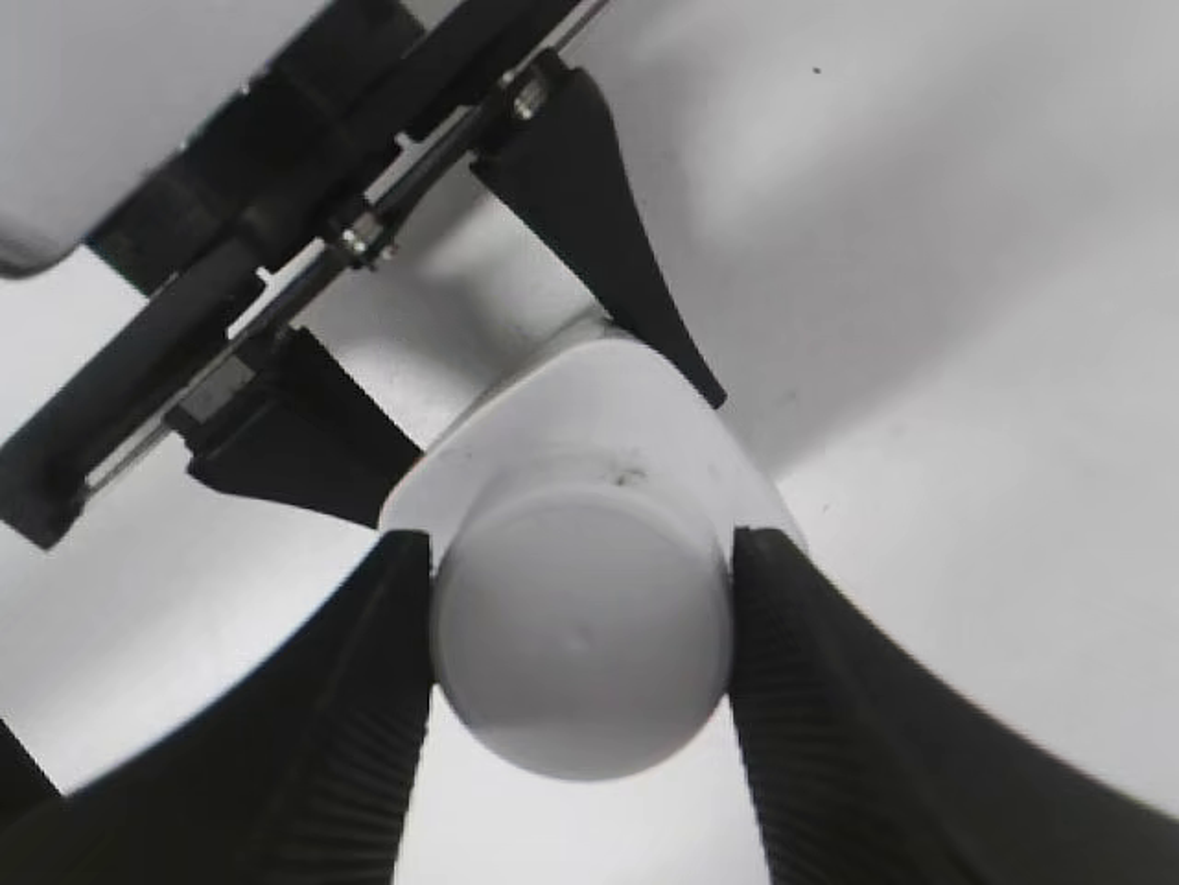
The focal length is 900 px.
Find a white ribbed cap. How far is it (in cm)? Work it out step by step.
Position in the image: (577, 633)
Endpoints: (583, 471), (583, 778)
Span in the image = 778 − 471 = 307 px
True span ≈ 3.8 cm
Distance from the camera = focal length × true span ÷ span in the image = 900 × 3.8 ÷ 307 = 11.1 cm
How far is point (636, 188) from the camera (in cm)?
22.3
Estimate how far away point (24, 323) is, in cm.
24.9
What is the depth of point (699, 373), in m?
0.19
